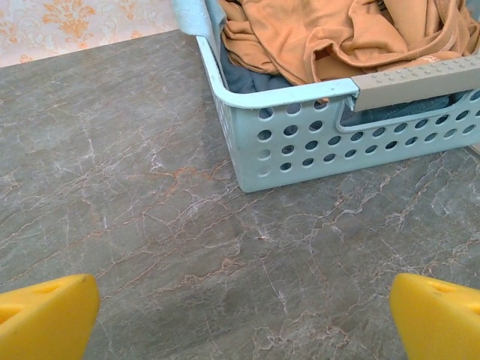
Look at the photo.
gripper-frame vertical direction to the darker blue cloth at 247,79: up
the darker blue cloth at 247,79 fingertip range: 17.9 cm
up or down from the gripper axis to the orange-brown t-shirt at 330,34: up
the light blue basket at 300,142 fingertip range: 10.0 cm
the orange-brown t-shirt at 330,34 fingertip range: 18.0 cm
